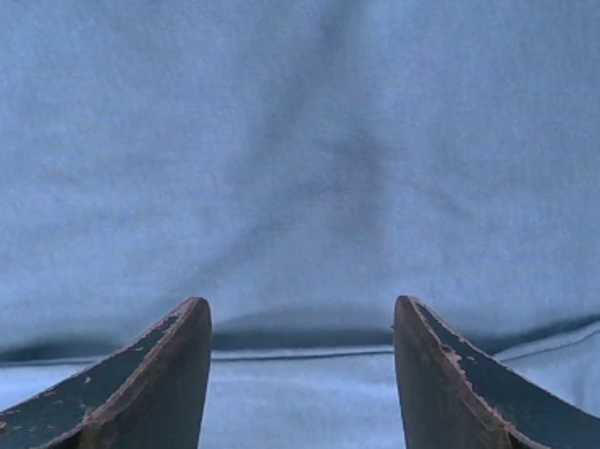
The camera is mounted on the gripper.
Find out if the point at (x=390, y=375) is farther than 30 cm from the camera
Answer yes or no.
No
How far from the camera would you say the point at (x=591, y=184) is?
Approx. 18.6 cm
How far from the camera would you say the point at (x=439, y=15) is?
Approx. 17.8 cm
